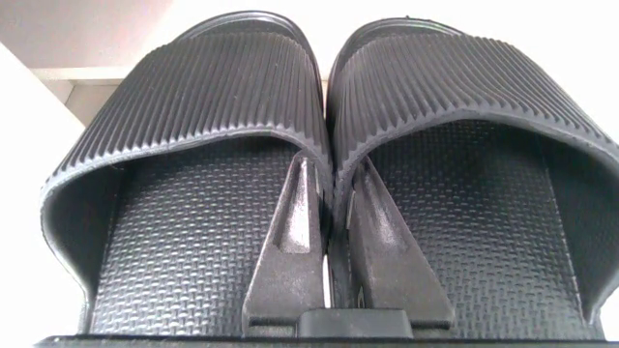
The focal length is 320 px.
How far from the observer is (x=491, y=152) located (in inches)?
5.80

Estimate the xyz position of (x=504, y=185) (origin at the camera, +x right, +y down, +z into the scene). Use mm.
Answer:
(91, 6, 142)

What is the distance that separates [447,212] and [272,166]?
0.270 feet

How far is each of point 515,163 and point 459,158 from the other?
0.026 meters

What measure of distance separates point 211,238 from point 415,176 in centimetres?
9.6

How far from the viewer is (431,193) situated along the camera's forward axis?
14.3cm

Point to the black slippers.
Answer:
[222, 106]

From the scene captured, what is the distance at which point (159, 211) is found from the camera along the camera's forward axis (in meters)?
0.143

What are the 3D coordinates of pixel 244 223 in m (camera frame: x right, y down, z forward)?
(-0.026, 0.023, 0.139)

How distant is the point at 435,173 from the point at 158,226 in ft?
0.421

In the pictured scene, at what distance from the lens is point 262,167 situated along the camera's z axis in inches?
5.91

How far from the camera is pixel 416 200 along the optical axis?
0.464 ft

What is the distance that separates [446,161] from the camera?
0.147 meters

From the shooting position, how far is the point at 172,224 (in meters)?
0.140

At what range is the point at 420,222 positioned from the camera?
0.452ft
